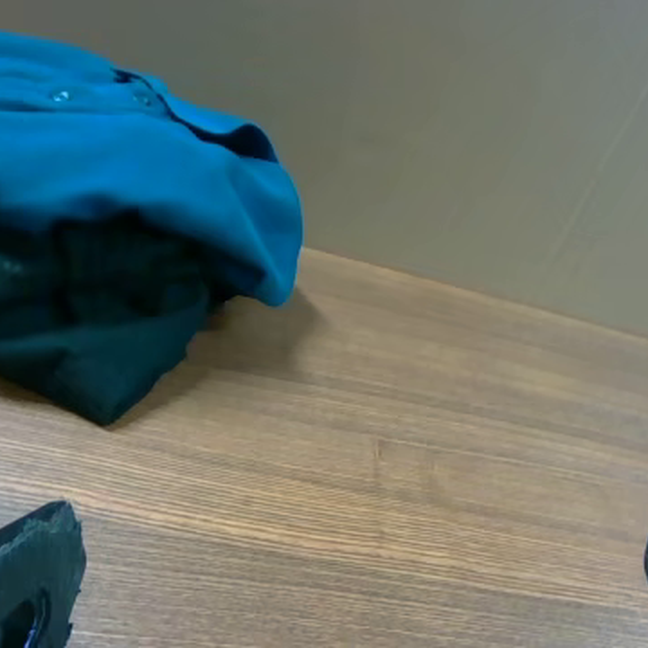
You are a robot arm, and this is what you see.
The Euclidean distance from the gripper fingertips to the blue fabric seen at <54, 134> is 12.5 inches.
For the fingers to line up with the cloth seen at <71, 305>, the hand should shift 6.5 inches to the left.
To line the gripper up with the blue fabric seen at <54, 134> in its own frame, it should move 6.9 inches to the left and 1.0 inches up.
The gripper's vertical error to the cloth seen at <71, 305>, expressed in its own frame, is 2.4 inches down.
